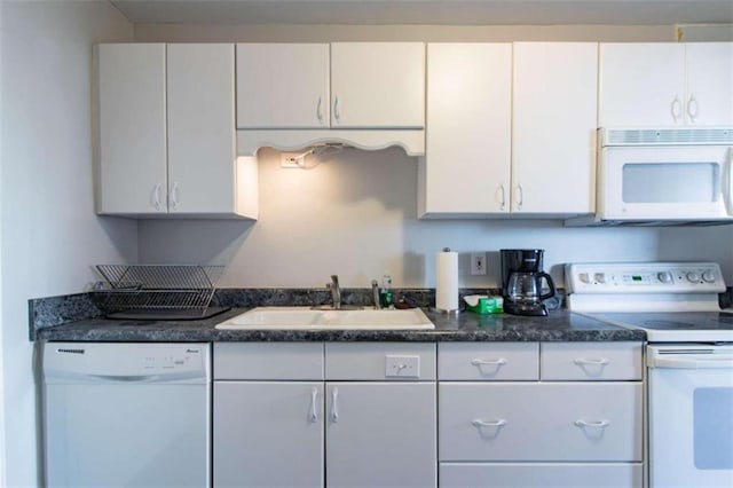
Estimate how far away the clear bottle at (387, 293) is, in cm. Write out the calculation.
Opposite edges: (385, 274), (387, 307)
Actual span ≈ 17.4 cm
Apparent span = √((387 − 385)² + (307 − 274)²) = 33 px
Focal length ≈ 380 px
Depth = focal length × actual span / apparent span = 380 × 17.4 / 33 = 200.4 cm
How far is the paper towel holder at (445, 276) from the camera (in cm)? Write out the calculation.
Opposite edges: (446, 247), (448, 313)
Actual span ≈ 31.2 cm
Apparent span = √((448 − 446)² + (313 − 247)²) = 66 px
Depth = focal length × actual span / apparent span = 380 × 31.2 / 66 = 179.6 cm
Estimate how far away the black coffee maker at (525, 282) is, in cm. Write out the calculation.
Opposite edges: (528, 249), (528, 315)
Actual span ≈ 32.4 cm
Apparent span = 315 − 249 = 66 px
Depth = focal length × actual span / apparent span = 380 × 32.4 / 66 = 186.5 cm
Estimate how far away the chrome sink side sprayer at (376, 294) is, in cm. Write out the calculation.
Opposite edges: (374, 279), (376, 308)
Actual span ≈ 14.8 cm
Apparent span = √((376 − 374)² + (308 − 279)²) = 29 px
Depth = focal length × actual span / apparent span = 380 × 14.8 / 29 = 193.9 cm
